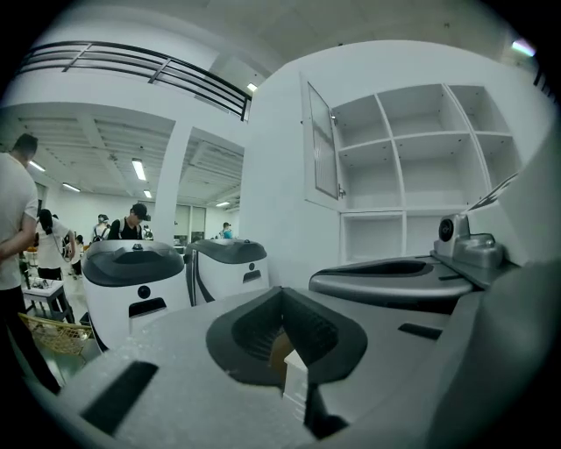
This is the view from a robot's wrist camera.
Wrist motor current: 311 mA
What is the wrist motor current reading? The wrist motor current reads 311 mA.
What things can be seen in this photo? There are white and dark grey machines, an empty white shelving unit, several people, ceiling lights and a dark railing.
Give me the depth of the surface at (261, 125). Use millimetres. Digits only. 1495
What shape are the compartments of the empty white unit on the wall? They are roughly rectangular.
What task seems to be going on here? No clear task can be made out from this photo, as the gripper isn't plainly handling anything.
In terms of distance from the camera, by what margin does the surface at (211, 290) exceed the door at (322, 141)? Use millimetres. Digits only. 266
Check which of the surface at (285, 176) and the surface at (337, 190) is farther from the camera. surface at (285, 176)
